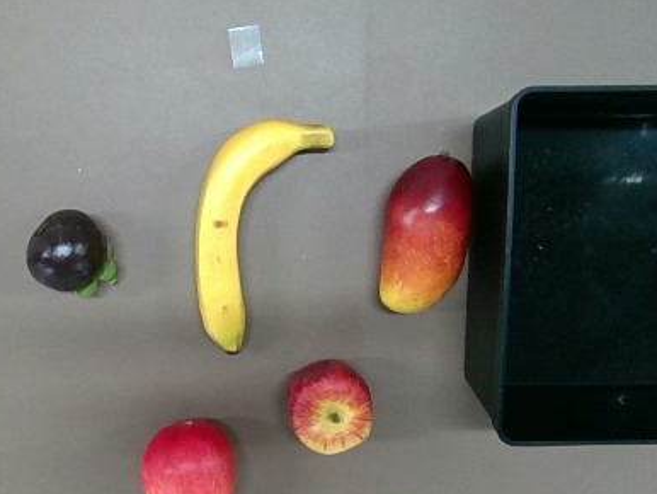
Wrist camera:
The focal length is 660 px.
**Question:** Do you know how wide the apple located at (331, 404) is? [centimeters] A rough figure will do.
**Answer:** 6 cm.

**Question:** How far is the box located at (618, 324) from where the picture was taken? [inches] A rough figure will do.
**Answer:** 21 in.

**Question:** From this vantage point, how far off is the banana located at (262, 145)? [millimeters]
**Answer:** 487 mm.

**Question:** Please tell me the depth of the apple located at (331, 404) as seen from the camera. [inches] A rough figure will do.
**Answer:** 19 in.

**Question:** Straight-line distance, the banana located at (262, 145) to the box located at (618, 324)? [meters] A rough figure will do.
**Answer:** 0.33 m.

